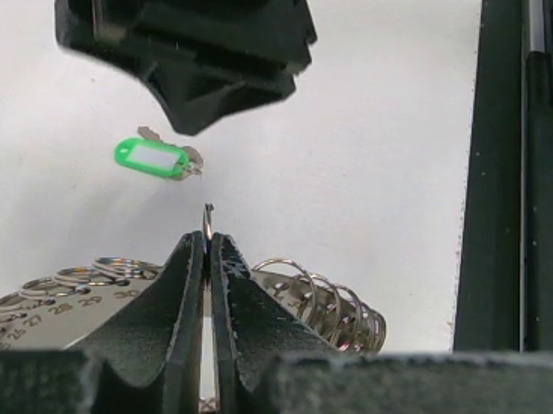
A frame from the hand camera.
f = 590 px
1. Estimate the distance from the camera to the surface at (x=36, y=237). In inches, please. Leave out the unit.
12.6
2. Is the surface at (x=407, y=309) more remote from the camera than the surface at (x=504, y=116)?
No.
3. Tell me the distance from the viewpoint to the surface at (x=261, y=41). In inches, please. Leave out the unit.
8.4
4. Work out which of the surface at (x=187, y=307) and the surface at (x=68, y=261) is closer to the camera.
surface at (x=187, y=307)
